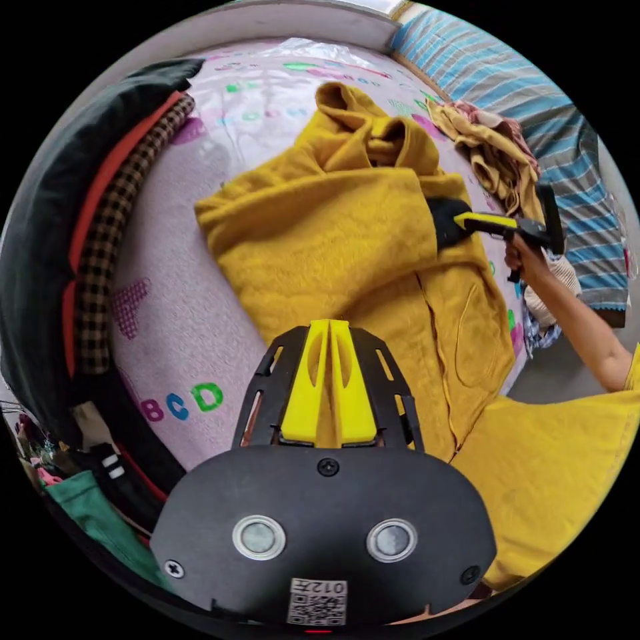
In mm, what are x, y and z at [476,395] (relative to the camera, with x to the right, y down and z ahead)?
(403, 186, 373)

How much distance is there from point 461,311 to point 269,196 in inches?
16.40

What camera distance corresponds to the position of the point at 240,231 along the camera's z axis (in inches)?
8.16

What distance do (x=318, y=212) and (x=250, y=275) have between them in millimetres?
118

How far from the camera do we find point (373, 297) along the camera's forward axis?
28.6 centimetres

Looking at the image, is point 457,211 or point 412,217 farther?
point 457,211

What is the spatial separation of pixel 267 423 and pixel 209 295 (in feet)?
0.783

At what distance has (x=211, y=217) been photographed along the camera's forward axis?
0.659ft

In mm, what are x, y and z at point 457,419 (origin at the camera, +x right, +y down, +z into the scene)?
(331, 233, 356)

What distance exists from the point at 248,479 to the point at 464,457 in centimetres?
64.7

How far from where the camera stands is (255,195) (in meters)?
0.189

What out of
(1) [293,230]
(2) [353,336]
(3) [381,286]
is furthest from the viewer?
(3) [381,286]

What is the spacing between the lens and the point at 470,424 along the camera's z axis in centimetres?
38.1

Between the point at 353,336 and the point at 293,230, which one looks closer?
the point at 353,336

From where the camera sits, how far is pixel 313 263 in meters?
0.234

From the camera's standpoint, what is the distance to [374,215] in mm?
229

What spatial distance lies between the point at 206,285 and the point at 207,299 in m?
0.021

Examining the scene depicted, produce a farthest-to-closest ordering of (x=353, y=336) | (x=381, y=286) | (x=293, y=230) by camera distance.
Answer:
1. (x=381, y=286)
2. (x=293, y=230)
3. (x=353, y=336)

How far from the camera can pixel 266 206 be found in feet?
0.644

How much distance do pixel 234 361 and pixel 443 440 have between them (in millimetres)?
484

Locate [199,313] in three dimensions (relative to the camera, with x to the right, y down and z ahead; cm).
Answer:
(-17.6, -1.7, 23.3)

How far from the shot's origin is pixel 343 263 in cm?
24.1
